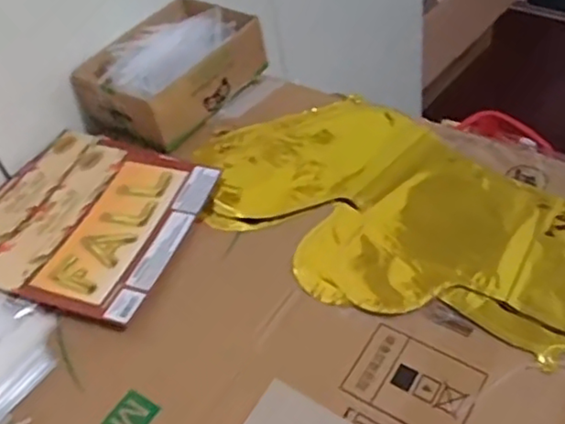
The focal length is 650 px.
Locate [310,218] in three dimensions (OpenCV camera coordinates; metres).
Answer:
(0.026, 0.006, 0.603)

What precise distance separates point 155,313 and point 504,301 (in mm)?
286

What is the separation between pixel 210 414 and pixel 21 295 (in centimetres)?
20.5

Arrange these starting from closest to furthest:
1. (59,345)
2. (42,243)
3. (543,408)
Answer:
(543,408) < (59,345) < (42,243)

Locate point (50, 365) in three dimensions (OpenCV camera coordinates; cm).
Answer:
(-18.5, 12.3, 53.2)

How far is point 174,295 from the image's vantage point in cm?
56.6

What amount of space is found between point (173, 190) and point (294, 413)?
0.863 ft

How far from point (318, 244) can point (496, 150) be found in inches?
8.30

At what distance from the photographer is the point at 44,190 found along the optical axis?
26.67 inches

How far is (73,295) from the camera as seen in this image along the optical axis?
1.867ft

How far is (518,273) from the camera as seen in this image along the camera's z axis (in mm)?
532

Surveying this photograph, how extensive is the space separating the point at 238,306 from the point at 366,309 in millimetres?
107

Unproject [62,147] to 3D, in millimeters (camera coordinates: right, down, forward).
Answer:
(-241, -71, 720)

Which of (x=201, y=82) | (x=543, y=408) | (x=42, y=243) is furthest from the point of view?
(x=201, y=82)

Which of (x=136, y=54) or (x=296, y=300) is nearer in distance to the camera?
(x=296, y=300)

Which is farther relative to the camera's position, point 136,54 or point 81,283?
point 136,54

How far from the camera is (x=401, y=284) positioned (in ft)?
1.772

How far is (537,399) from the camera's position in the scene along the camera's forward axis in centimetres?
46.6

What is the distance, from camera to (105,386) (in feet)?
1.696

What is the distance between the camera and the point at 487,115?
3.456 feet

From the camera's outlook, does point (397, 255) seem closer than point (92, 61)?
Yes

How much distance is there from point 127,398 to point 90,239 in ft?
0.564

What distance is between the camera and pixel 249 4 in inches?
45.68
